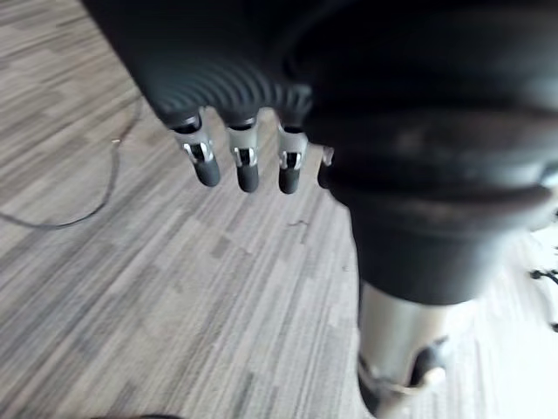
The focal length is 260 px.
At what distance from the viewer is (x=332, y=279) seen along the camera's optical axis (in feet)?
2.735

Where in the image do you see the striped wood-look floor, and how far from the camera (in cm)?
(132, 288), 54.2 cm

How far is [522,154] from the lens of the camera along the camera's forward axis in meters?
0.044

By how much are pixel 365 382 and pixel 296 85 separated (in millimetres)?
115

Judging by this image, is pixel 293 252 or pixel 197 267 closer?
pixel 197 267

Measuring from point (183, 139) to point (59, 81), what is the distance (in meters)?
0.829

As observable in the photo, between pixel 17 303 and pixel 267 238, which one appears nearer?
pixel 17 303

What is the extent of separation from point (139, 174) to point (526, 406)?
1579 mm

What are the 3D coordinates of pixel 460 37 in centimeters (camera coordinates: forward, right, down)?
(3.8, 2.5, -2.6)

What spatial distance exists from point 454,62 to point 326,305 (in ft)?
2.594

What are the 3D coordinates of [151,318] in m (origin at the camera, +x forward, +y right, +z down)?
(0.535, -0.272, 0.203)

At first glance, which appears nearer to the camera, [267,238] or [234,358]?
[234,358]

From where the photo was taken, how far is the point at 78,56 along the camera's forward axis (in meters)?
0.748

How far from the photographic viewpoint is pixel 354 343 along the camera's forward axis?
29.74 inches

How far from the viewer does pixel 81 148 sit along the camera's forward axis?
626 mm

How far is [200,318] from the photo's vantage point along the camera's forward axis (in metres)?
0.581

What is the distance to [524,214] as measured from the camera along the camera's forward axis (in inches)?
1.84

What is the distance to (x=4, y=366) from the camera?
0.398 metres
